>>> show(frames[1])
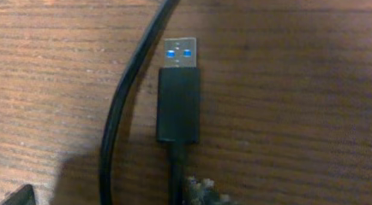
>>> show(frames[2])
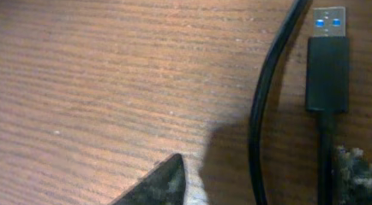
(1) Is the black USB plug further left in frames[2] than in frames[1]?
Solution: no
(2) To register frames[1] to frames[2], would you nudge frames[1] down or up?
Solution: up
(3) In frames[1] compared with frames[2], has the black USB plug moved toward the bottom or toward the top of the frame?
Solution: toward the bottom
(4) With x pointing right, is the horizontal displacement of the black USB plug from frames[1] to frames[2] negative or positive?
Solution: positive
